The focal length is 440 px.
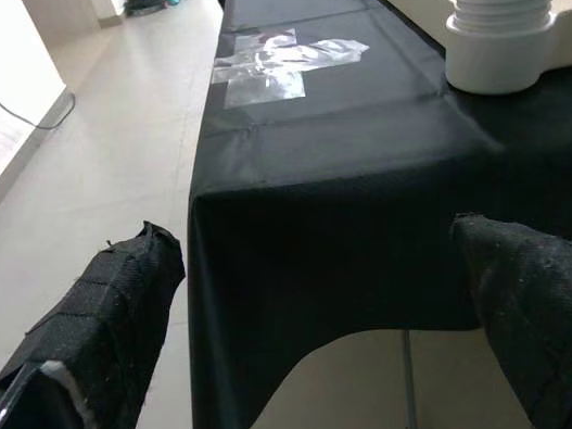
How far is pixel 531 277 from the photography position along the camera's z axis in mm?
75

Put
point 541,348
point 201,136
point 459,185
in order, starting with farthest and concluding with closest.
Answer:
1. point 201,136
2. point 459,185
3. point 541,348

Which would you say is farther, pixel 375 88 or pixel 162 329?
pixel 375 88

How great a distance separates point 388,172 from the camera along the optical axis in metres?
0.195

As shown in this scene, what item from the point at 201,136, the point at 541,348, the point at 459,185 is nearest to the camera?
the point at 541,348

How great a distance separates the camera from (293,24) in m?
0.377

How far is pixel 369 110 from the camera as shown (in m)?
0.239

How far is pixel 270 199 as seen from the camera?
196 millimetres

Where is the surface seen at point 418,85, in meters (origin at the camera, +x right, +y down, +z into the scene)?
(0.076, -0.075, 0.250)

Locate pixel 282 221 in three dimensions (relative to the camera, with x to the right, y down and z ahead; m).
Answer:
(-0.002, 0.003, 0.196)

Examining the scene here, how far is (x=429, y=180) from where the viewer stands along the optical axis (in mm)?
191

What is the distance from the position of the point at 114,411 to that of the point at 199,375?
0.147 meters

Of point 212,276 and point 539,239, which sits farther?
point 212,276

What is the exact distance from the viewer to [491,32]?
218 mm

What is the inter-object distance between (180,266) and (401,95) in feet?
0.612

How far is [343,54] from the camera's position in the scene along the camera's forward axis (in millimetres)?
306

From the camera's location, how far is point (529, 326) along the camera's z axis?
7.5 centimetres

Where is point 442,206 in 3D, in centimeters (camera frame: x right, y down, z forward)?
(6.8, -0.3, 19.2)

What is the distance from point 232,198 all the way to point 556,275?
14.5 centimetres

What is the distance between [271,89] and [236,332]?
15.6 cm

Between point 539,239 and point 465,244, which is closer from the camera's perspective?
point 539,239

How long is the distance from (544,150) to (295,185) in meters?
0.110
